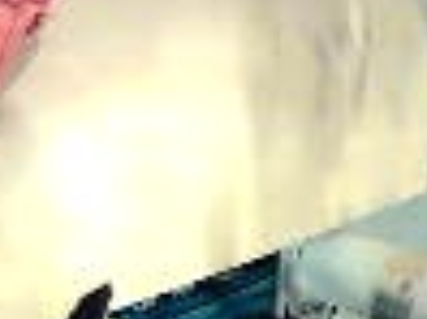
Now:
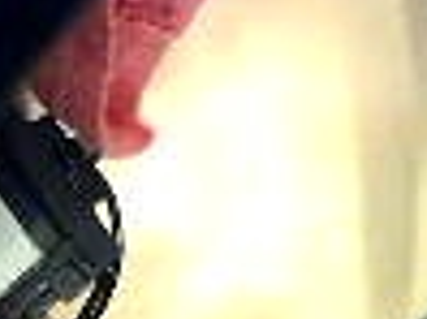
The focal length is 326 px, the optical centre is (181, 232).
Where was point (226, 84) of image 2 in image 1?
[68, 26]
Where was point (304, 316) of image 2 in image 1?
[129, 206]
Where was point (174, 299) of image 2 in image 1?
[18, 163]
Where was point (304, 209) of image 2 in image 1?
[124, 117]
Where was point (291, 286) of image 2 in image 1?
[114, 176]
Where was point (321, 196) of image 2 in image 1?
[140, 111]
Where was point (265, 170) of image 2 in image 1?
[92, 84]
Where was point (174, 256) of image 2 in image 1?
[20, 131]
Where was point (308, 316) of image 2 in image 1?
[133, 207]
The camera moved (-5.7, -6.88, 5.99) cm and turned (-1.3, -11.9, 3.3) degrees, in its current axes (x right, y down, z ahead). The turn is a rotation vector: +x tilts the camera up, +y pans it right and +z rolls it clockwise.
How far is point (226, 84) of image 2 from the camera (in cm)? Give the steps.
In image 1: (68, 26)
Lens distortion: too large to triangulate
Depth by eye ≈ 12.0 cm
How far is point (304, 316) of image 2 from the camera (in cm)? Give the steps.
In image 1: (129, 206)
Lens distortion: too large to triangulate
Depth by eye ≈ 16.9 cm
